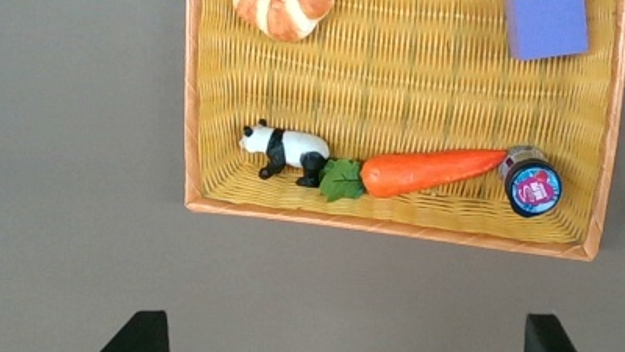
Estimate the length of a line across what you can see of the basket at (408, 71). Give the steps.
Physical span ~ 39.7 cm
Edges: (187, 56), (620, 105)
Span in the image = sqrt((620 - 187)**2 + (105 - 56)**2) = 436 px
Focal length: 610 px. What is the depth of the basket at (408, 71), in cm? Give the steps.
Distance = focal length * physical span / span in the image = 610 * 39.7 / 436 = 55.5 cm
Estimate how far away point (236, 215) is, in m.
0.581
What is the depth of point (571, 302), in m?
0.629
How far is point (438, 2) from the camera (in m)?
0.595
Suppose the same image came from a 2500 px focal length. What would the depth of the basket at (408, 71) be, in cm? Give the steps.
Distance = focal length * physical span / span in the image = 2500 * 39.7 / 436 = 227.6 cm
